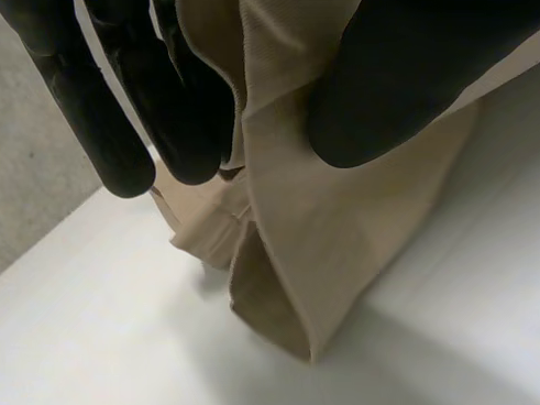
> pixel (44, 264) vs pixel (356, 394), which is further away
pixel (44, 264)
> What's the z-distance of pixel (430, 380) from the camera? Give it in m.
0.173
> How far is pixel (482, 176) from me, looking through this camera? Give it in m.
0.239
